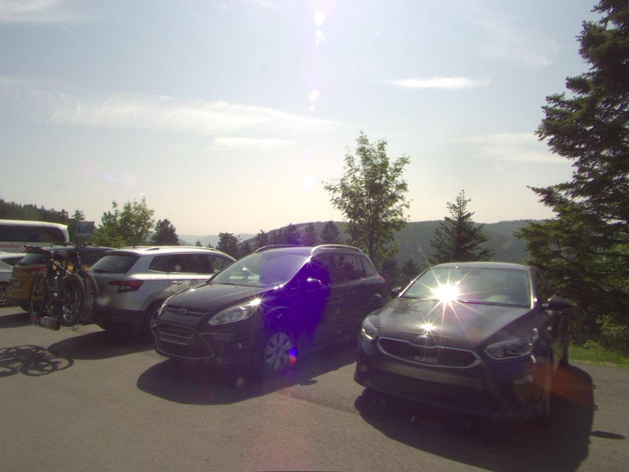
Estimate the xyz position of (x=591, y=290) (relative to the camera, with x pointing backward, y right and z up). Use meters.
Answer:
(-10.74, 7.46, -1.41)

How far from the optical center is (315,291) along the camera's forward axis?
17.5 feet

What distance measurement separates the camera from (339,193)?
34.0 ft

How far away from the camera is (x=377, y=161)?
9.71m

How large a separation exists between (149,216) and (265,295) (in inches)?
768

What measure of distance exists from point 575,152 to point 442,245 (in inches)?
417

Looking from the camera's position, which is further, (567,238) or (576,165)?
(576,165)

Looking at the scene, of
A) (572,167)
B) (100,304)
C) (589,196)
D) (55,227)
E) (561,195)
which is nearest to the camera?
(100,304)

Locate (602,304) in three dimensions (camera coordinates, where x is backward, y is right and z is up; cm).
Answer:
(-945, 681, -156)

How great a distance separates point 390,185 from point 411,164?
76 cm

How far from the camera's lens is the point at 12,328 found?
23.5ft

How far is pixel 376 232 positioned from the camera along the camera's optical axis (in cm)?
1050

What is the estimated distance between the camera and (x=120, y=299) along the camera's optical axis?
19.5 ft

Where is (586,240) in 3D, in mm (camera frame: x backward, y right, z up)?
(-8987, 6110, -89)

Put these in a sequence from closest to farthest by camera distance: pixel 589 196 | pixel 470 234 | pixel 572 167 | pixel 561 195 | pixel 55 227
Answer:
pixel 589 196 < pixel 561 195 < pixel 572 167 < pixel 470 234 < pixel 55 227

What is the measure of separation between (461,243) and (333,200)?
41.3 feet

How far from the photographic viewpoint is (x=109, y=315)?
5.89 metres

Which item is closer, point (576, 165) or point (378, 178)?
point (378, 178)

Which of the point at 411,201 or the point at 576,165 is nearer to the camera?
the point at 411,201

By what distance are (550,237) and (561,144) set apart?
7.60ft

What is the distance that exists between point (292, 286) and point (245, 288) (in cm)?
61

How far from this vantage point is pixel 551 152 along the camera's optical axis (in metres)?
10.6

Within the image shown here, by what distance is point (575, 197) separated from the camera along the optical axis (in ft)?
30.5
